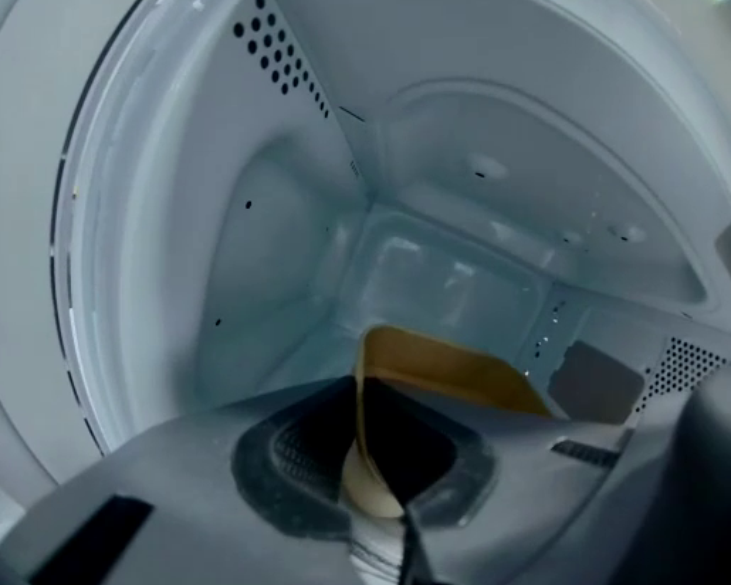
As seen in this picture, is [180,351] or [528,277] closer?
[180,351]

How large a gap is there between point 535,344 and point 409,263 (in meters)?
0.21

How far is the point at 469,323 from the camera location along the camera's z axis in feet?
0.88

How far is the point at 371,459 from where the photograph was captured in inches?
3.68

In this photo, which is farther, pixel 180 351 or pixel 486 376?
pixel 486 376

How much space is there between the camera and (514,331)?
26.0 centimetres

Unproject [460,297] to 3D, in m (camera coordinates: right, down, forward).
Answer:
(0.121, 0.007, 0.262)

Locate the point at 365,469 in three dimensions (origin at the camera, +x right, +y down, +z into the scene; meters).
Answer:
(0.001, 0.087, 0.090)

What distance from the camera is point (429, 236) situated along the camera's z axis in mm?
248

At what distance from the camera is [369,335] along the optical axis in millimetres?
145

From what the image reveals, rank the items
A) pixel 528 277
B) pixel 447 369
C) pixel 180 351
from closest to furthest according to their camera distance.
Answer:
pixel 180 351, pixel 447 369, pixel 528 277

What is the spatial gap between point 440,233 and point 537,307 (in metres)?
0.17

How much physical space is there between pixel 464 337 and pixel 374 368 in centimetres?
16.6

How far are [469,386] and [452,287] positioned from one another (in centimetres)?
12.4

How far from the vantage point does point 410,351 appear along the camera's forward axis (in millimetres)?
162

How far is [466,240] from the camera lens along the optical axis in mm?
244

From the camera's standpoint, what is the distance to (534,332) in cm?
25.3

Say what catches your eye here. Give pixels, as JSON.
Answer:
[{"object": "microwave", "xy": [466, 155]}]
